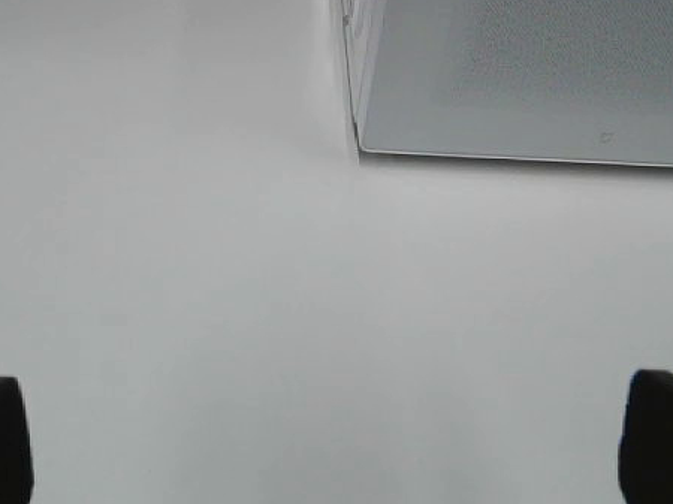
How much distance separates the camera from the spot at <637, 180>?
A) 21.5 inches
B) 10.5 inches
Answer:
A
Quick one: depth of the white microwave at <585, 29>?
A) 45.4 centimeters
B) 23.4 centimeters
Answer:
A
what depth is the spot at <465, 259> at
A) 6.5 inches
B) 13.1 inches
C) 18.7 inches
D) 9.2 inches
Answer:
C
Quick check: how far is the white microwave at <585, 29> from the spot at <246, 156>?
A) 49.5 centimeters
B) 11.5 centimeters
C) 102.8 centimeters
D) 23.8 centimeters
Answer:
D
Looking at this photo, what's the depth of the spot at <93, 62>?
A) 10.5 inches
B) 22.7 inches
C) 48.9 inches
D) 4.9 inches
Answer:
B
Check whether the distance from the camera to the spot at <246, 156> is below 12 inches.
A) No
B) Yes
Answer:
A
